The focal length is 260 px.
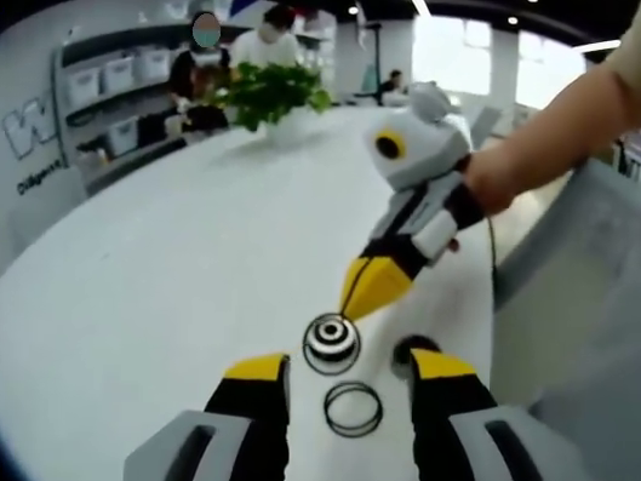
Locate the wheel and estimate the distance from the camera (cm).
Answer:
(331,343), 20.2 cm

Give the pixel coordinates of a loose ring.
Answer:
(353, 389)

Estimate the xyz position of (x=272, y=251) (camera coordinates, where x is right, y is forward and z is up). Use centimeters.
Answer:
(-6.5, 34.2, -1.5)

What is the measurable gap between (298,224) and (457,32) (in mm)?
5009

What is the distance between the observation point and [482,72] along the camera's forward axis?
122.68 inches

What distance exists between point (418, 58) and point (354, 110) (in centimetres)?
346.5

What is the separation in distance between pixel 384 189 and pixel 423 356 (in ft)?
1.354

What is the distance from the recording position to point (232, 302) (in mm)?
273

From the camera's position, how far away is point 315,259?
1.055ft

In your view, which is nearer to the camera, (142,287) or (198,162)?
(142,287)

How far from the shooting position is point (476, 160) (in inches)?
7.33

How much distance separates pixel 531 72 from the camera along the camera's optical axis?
2.643 metres

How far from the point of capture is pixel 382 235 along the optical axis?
19.9 cm

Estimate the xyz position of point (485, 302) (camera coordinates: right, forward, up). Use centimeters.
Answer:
(17.8, 23.5, -6.9)

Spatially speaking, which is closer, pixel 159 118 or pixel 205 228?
pixel 205 228

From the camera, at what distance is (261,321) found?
0.817ft

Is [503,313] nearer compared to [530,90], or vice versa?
[503,313]

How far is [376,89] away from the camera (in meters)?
1.717

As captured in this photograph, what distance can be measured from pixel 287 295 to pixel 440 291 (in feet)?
0.550
